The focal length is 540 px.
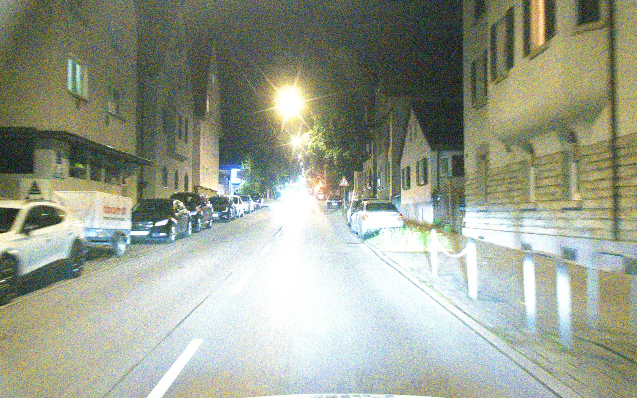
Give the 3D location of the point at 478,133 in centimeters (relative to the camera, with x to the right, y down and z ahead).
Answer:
(571, -218, 1975)

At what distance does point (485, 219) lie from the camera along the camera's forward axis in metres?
19.0

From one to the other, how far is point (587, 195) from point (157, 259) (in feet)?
34.3

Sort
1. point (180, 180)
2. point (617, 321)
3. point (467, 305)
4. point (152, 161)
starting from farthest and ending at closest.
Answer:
1. point (180, 180)
2. point (152, 161)
3. point (467, 305)
4. point (617, 321)

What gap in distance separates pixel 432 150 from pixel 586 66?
51.8 feet

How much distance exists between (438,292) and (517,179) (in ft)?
27.9

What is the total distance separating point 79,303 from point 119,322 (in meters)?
1.71

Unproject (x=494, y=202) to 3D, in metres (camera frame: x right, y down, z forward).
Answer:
(5.76, 0.20, 18.12)

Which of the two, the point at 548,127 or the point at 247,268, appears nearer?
the point at 247,268

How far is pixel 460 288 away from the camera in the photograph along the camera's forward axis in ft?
30.5

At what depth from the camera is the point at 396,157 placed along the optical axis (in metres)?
39.0

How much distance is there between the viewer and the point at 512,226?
16.5 m

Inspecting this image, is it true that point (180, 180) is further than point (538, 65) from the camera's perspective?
Yes

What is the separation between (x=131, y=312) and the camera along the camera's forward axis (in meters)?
7.32

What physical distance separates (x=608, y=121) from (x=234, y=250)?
10.2 meters

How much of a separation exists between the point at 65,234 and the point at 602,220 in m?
10.9

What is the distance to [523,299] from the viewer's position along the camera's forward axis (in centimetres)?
813

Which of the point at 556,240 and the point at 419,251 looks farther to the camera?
the point at 419,251

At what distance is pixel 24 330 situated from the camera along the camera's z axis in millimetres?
6586

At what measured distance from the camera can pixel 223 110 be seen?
169ft

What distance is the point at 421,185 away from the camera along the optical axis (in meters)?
29.5

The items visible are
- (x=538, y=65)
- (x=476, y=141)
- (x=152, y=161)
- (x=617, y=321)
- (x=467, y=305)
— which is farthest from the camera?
(x=152, y=161)

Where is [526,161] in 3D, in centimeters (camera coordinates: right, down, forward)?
(591, -95, 1566)
